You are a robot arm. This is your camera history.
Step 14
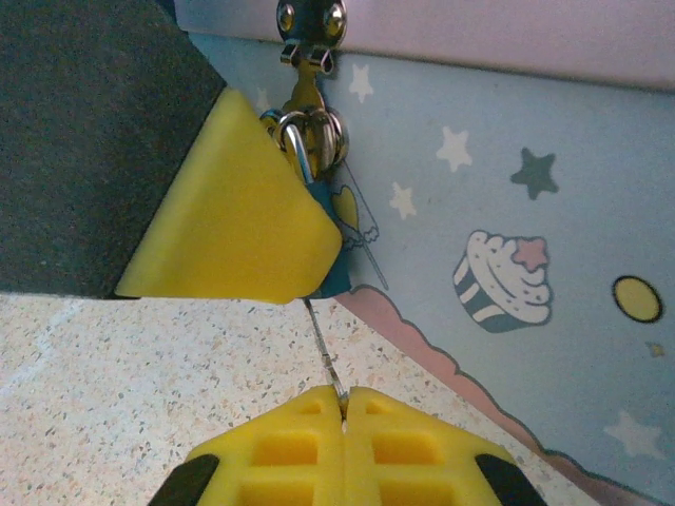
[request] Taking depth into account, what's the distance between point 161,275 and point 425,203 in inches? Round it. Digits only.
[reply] 2
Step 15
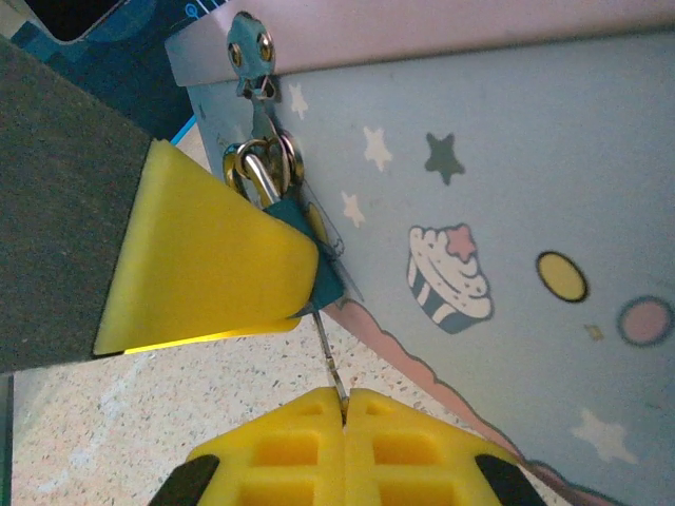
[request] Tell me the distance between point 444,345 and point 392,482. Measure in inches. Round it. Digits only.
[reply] 1
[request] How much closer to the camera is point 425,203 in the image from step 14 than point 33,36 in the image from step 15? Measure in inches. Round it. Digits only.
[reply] 18
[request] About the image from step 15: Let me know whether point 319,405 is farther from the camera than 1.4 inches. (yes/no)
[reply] yes
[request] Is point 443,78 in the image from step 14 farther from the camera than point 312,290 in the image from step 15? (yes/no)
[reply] no
